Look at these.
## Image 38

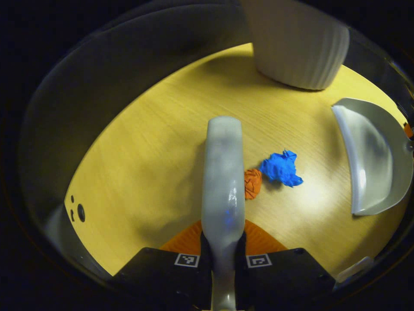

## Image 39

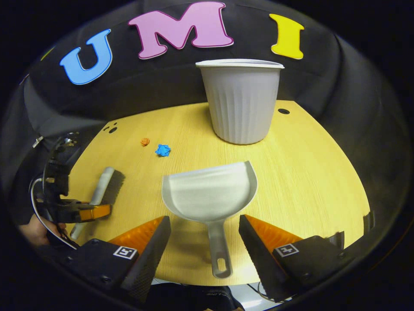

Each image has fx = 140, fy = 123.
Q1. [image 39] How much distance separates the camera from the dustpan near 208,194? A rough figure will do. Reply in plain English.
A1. Around 277 millimeters.

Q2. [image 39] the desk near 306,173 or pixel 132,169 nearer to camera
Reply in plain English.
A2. The desk near 306,173.

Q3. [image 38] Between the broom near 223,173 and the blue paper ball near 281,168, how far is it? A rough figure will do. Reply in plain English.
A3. Close to 65 millimeters.

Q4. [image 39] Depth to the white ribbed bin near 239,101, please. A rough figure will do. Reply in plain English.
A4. Maybe 272 millimeters.

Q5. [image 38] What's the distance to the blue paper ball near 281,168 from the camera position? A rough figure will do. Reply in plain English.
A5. 130 millimeters.

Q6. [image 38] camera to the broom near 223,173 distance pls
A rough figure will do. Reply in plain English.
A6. Estimated at 116 millimeters.

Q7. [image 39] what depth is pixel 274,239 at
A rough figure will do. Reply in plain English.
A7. The depth is 83 millimeters.

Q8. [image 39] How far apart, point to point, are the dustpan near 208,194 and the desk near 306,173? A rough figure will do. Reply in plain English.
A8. The distance is about 249 millimeters.

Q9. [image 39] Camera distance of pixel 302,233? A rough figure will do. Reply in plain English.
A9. That's 179 millimeters.

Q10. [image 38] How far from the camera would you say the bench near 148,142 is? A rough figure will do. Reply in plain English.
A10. About 215 millimeters.

